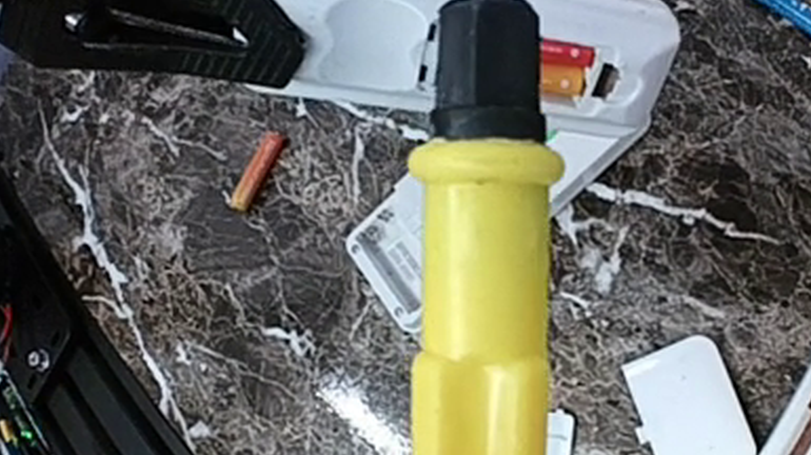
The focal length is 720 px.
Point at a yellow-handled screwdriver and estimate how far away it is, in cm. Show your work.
Pixel: (489, 169)
Opposite edges: (426, 210), (548, 210)
Size in pixels = 548 - 426 = 122 px
True size ≈ 1.4 cm
Distance from the camera = focal length · true size / size in pixels = 720 · 1.4 / 122 = 8.3 cm
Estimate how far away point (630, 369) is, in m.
0.260
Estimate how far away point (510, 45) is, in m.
0.083
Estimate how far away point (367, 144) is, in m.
0.341
